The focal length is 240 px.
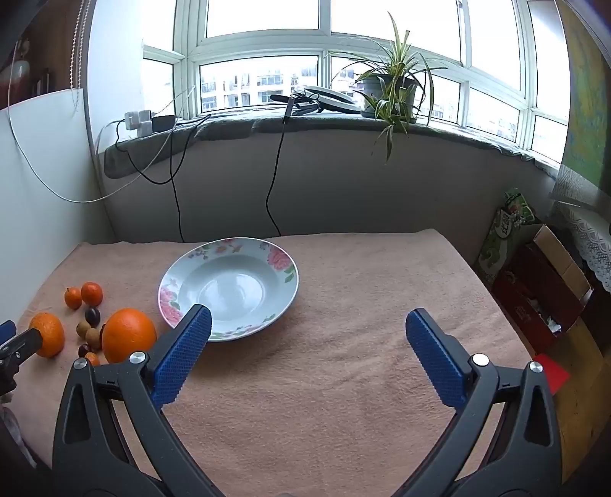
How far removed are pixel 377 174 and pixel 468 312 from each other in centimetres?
35.4

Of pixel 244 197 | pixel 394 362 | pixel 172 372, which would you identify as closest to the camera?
pixel 172 372

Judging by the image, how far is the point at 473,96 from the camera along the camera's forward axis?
1.01 metres

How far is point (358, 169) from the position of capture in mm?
488

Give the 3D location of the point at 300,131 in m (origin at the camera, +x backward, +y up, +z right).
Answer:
(-0.438, 0.220, -0.013)

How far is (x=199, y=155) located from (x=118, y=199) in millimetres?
284

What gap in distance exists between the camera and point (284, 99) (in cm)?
48.4

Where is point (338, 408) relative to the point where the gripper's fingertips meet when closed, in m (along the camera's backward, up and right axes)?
(-0.038, -0.110, 0.027)

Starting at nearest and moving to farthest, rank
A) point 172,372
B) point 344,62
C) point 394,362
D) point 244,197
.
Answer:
point 172,372, point 394,362, point 244,197, point 344,62

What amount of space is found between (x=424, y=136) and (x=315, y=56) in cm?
88.5

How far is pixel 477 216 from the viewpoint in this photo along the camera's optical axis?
1.917 ft

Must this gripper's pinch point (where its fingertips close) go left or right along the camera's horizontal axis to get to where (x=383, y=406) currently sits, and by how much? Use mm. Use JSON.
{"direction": "right", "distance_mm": 67}

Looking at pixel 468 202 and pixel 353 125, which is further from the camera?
pixel 468 202

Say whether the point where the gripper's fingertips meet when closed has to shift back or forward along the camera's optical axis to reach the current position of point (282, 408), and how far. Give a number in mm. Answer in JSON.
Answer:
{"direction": "forward", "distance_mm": 39}

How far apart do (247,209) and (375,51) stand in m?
1.09

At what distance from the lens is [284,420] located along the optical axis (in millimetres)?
158

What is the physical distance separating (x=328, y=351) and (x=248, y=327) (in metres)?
0.09

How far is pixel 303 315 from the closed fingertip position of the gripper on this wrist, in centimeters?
14.3

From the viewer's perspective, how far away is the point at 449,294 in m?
0.28

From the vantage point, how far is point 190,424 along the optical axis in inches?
5.60

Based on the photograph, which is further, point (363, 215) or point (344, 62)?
point (344, 62)

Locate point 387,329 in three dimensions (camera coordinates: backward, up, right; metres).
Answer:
(-0.243, -0.100, 0.091)

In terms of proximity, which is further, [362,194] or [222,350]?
[362,194]

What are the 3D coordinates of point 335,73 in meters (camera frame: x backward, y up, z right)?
(-0.989, 0.864, 0.148)

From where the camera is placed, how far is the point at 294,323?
0.833ft

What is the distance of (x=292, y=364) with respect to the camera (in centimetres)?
21.0

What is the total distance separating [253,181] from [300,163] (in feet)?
0.35
